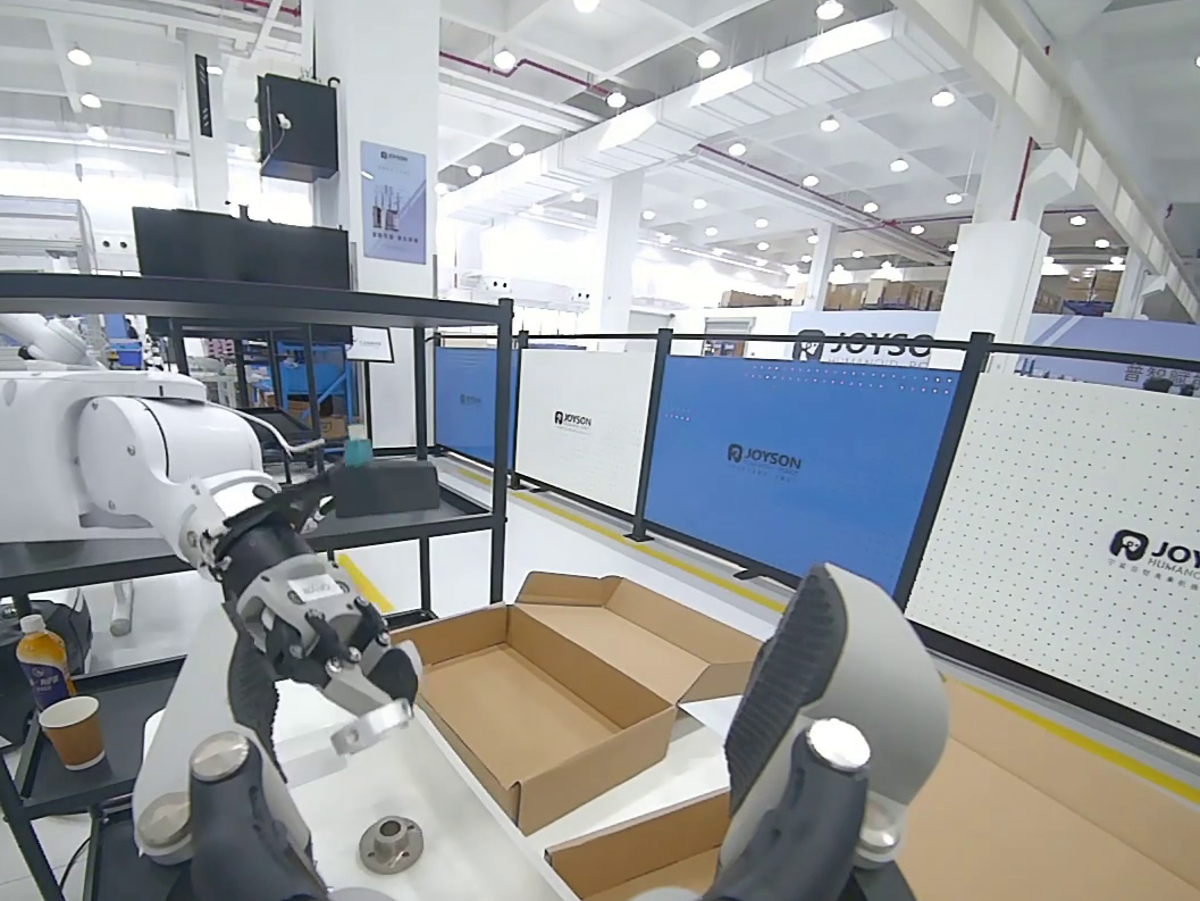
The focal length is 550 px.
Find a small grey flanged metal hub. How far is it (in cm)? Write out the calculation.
Pixel: (394, 839)
Opposite edges: (359, 845), (424, 845)
Span in the image = 424 - 359 = 65 px
Real span ~ 5.3 cm
Depth = focal length * real span / span in the image = 550 * 5.3 / 65 = 44.8 cm
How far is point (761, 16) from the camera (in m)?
3.160
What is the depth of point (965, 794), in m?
0.410
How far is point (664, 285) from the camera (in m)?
5.795
